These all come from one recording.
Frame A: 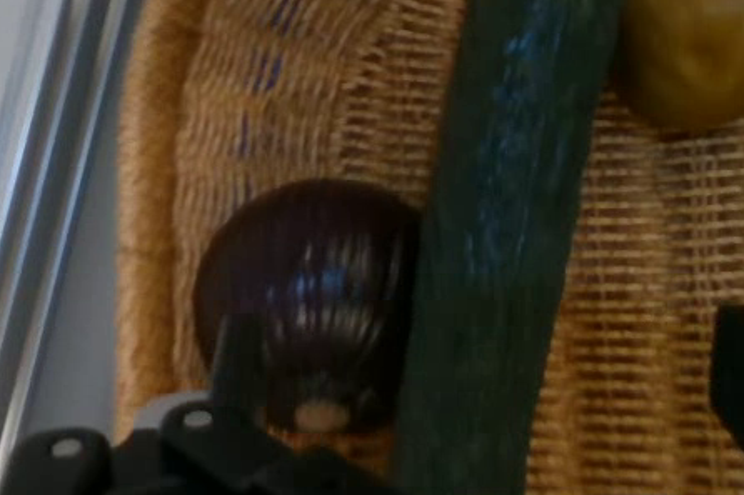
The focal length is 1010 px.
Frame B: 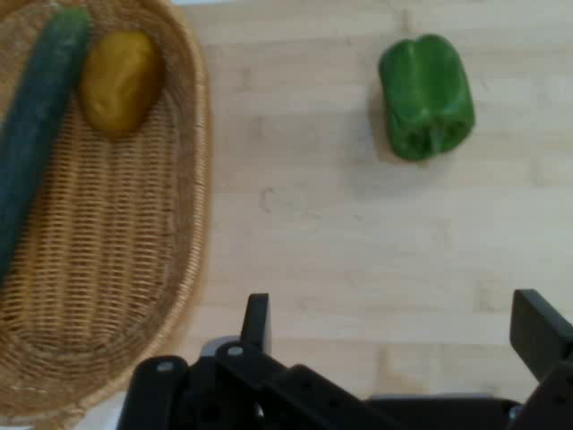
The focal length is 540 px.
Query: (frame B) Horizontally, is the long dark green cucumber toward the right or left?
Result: left
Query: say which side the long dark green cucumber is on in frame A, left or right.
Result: right
